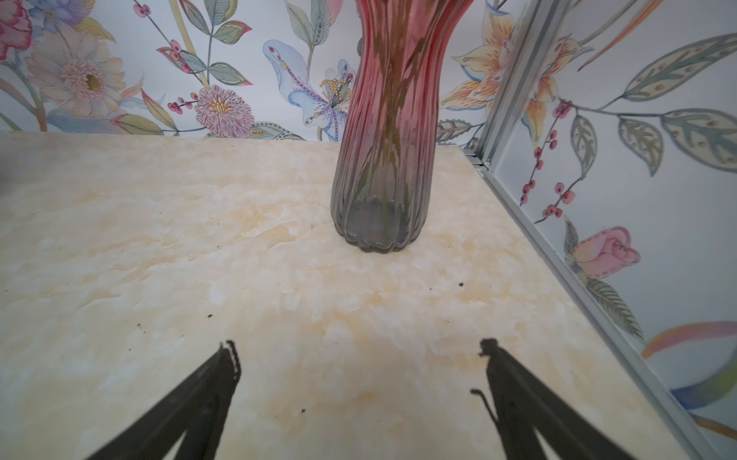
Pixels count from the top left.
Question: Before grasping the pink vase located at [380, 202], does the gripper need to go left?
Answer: no

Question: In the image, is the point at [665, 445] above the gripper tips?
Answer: no

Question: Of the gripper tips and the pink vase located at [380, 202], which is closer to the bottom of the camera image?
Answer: the gripper tips

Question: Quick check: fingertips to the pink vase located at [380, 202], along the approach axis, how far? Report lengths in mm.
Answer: 153

